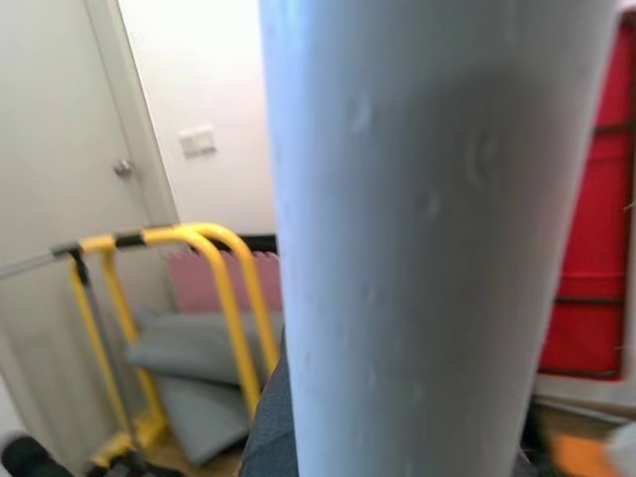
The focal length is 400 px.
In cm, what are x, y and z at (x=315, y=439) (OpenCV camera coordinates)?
(-0.1, 3.4, 6.5)

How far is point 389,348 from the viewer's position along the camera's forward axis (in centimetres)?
5.3

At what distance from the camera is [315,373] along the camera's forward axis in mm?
61

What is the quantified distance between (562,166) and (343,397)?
1.68 inches

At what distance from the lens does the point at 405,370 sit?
2.10 inches

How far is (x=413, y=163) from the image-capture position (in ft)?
0.146

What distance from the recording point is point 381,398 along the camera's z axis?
0.056 m

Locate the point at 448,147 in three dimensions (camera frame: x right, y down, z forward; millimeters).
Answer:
(14, -10, 44)

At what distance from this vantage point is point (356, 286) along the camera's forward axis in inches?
2.03

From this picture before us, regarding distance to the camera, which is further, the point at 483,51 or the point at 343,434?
the point at 343,434

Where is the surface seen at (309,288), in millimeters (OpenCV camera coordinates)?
(-1, 8, 56)

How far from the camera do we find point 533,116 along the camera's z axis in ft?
0.142

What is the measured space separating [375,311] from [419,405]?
0.052ft

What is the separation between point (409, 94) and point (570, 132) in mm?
20

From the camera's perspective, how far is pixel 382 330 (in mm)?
52

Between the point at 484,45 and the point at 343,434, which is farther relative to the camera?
the point at 343,434

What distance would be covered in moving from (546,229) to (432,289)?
0.016 m

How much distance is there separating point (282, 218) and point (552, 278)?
0.039 metres

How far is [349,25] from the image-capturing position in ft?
0.137
